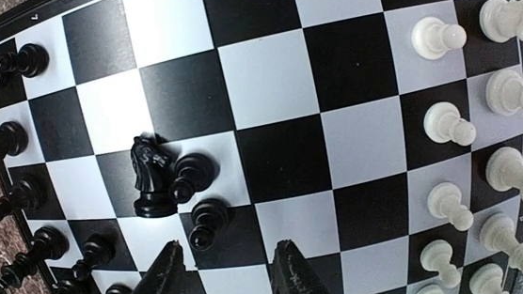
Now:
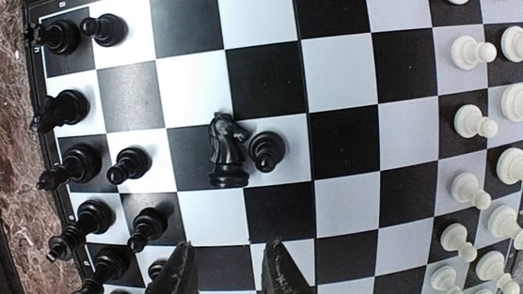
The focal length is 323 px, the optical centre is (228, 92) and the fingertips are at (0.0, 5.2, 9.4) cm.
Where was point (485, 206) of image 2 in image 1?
[466, 225]
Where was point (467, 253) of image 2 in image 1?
[448, 277]
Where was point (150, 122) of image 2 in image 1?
[80, 150]
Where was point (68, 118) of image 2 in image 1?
[8, 150]
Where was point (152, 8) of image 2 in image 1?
[67, 33]
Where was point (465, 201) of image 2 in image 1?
[443, 217]
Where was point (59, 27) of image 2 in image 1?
out of view
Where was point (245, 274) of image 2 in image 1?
out of view
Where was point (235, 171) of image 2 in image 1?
[160, 200]
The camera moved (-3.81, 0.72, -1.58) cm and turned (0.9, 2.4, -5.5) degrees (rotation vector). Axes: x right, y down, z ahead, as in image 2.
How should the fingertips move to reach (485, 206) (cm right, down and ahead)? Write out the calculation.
In image 1: (466, 225)
Lens distortion: too large to triangulate
Depth ≈ 10.8 cm
Right of the camera ≈ 11.7 cm
Down from the camera ≈ 5.2 cm
From the fingertips = (right, down, depth) - fingertips = (11.7, 5.2, 10.8) - (0.0, 5.2, 9.4) = (11.7, 0.0, 1.4) cm
Would closing now pinch that exact spot? no
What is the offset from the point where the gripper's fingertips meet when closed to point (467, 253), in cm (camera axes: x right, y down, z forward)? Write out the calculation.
In image 1: (448, 277)
Lens distortion: too large to triangulate
Depth ≈ 11.3 cm
Right of the camera ≈ 11.5 cm
Down from the camera ≈ 7.8 cm
From the fingertips = (right, down, depth) - fingertips = (11.5, 7.8, 11.3) - (0.0, 5.2, 9.4) = (11.5, 2.6, 1.9) cm
Would closing now pinch that exact spot? no
